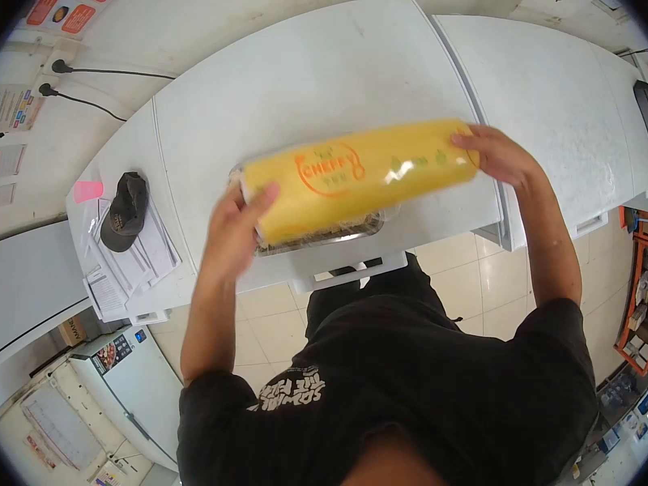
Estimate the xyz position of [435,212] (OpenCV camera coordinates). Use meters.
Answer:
(0.244, -0.067, 0.503)

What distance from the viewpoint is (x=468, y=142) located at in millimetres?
252

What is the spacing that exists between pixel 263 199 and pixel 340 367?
0.28 metres

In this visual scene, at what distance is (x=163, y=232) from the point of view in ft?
2.05

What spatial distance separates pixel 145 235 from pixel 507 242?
105.6cm

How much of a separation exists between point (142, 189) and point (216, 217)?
0.55 meters

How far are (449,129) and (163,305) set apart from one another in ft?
3.00

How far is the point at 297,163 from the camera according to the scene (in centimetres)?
26.5

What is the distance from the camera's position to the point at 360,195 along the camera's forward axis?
0.907 feet

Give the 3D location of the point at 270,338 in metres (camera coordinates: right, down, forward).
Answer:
(-0.399, 0.708, 1.725)

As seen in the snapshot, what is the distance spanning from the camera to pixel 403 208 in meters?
0.51

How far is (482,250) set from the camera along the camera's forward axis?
1.32 meters

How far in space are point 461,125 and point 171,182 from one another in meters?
0.69

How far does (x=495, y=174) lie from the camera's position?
282mm

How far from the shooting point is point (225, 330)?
0.32m

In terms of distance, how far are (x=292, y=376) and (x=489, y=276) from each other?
1.54 meters

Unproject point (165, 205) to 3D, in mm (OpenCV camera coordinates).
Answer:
(-460, -111, 609)

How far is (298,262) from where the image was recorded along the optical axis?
580mm
